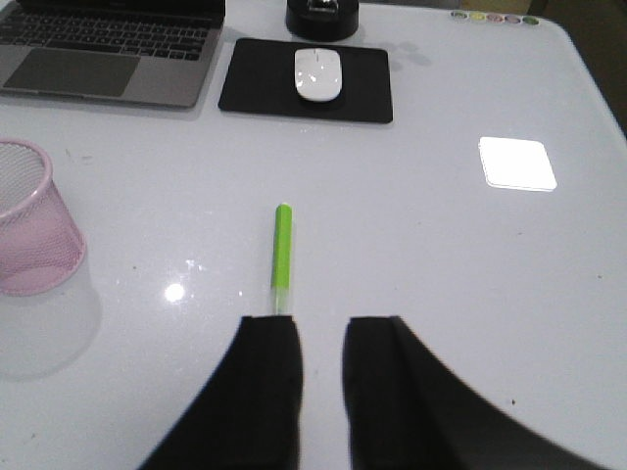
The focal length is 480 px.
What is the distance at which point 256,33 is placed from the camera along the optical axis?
0.686 m

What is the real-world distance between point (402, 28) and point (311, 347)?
0.527 metres

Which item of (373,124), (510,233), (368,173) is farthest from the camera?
(373,124)

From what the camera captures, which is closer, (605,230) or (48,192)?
(48,192)

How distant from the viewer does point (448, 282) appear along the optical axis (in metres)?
0.434

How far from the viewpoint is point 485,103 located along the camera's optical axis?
0.609m

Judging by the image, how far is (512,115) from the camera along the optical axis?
597 mm

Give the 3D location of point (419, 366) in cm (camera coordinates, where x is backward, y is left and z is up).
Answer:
(-9.3, -2.1, -2.7)

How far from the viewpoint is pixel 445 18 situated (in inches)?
29.33

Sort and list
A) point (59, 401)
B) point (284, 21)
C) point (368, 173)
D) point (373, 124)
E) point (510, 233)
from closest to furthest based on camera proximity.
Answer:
point (59, 401)
point (510, 233)
point (368, 173)
point (373, 124)
point (284, 21)

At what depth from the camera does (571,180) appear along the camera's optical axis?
52.8 centimetres

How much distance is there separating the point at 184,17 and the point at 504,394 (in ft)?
2.017

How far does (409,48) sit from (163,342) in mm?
521

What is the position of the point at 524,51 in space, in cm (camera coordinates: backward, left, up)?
(-69.4, -30.5, 24.6)

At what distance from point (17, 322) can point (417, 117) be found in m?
0.463

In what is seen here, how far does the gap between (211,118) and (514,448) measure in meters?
0.534

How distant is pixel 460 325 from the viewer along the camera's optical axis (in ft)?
1.337

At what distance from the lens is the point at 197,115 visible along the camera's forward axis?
0.562m

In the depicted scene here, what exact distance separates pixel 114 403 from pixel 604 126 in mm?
608

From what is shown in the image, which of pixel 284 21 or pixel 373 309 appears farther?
pixel 284 21

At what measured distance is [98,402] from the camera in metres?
0.352

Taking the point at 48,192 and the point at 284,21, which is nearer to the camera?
the point at 48,192

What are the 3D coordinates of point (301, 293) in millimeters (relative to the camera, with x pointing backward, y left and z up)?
(-419, 8, -60)
